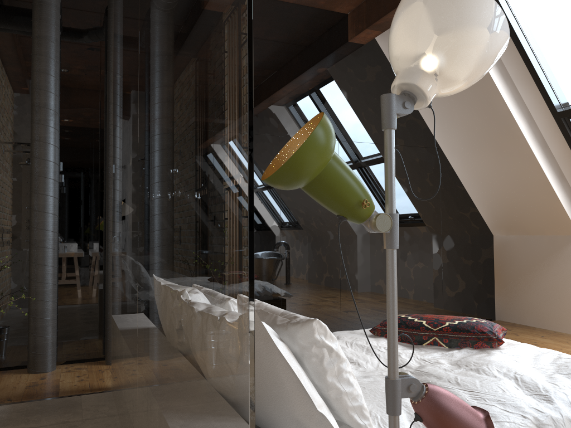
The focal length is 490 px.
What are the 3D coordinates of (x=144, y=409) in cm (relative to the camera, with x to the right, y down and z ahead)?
(-53, 73, 185)

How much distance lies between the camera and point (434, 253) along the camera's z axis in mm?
5567

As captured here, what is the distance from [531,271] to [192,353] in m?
5.21

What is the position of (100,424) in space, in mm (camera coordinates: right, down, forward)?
(-1016, 1157, 2717)

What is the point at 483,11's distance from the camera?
1.01m

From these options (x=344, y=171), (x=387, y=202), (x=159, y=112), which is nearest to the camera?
(x=344, y=171)

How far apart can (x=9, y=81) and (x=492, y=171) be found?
4654 mm

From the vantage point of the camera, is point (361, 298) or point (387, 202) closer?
point (387, 202)

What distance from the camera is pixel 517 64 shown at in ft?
14.8

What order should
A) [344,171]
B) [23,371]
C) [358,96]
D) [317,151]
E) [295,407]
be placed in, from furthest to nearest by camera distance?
[358,96], [23,371], [295,407], [344,171], [317,151]

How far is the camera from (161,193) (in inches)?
60.3

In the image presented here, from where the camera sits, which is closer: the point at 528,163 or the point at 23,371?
the point at 23,371

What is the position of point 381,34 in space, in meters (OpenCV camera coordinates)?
(1.02, -1.91, 5.26)

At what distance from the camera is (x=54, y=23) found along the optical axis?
12.7 feet

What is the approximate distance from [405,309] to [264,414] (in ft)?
13.5

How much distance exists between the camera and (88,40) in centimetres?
420

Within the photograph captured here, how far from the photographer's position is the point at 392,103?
1.04 meters

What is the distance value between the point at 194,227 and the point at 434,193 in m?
4.87

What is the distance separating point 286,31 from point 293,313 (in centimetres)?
385

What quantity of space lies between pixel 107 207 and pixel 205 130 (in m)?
3.23

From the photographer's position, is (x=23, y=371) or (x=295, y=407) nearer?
(x=295, y=407)

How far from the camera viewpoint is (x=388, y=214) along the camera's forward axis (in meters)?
1.03

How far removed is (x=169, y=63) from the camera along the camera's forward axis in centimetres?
143
